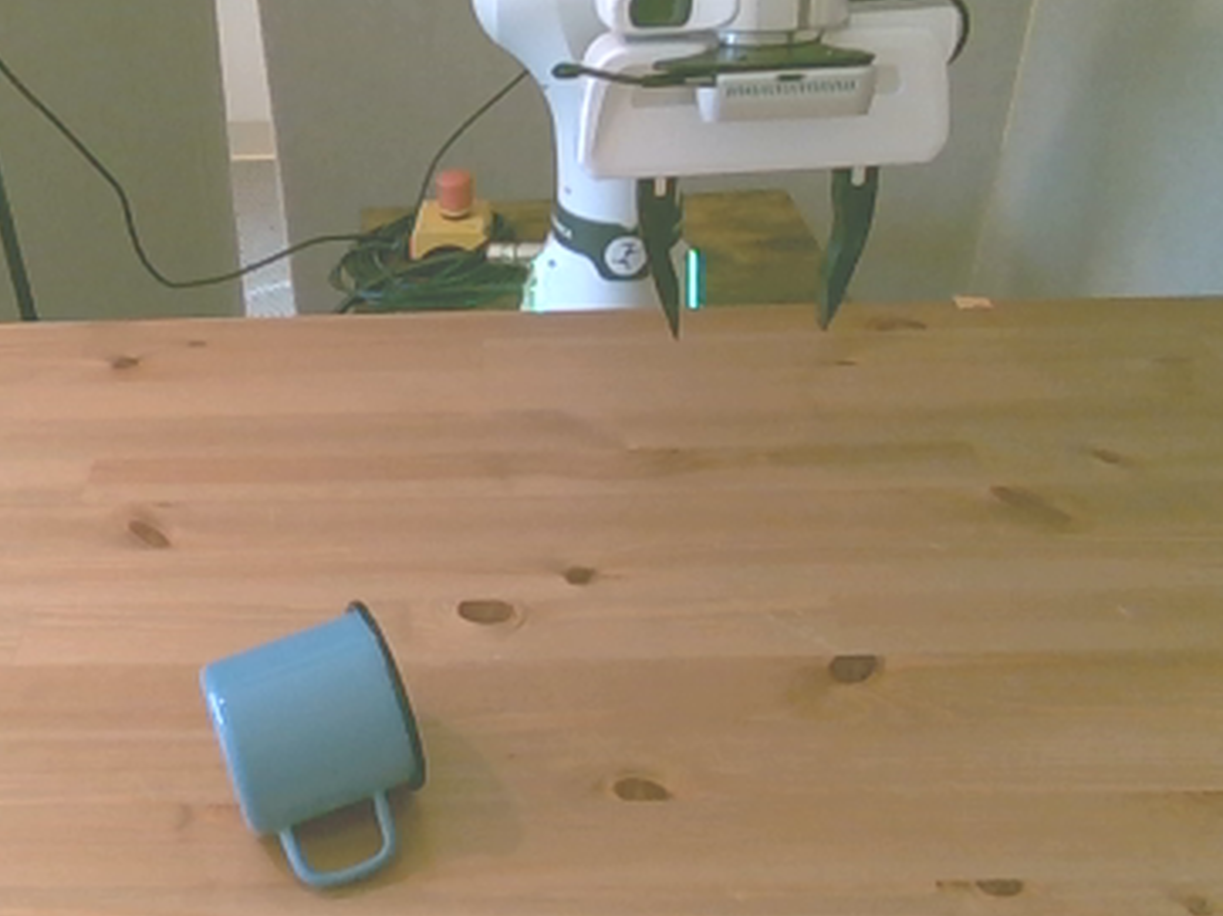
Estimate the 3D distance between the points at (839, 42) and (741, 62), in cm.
5.3
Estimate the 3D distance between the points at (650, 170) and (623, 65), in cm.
6.1
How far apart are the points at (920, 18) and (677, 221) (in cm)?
16.0
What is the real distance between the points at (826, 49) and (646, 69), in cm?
9.2
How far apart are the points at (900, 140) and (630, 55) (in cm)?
15.5
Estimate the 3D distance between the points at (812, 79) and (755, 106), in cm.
3.2
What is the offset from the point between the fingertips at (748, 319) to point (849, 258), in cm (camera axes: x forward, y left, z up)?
-3.0, -4.9, 3.2
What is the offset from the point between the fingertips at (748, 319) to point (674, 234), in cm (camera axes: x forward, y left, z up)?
-3.4, 5.0, 4.5
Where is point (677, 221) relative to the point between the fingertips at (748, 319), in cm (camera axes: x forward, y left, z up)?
-3.7, 4.8, 5.2
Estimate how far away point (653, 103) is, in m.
0.703
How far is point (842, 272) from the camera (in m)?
0.748
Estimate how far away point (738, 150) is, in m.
0.711
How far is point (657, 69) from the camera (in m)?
0.691
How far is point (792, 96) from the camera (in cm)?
69.8
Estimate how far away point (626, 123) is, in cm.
70.6
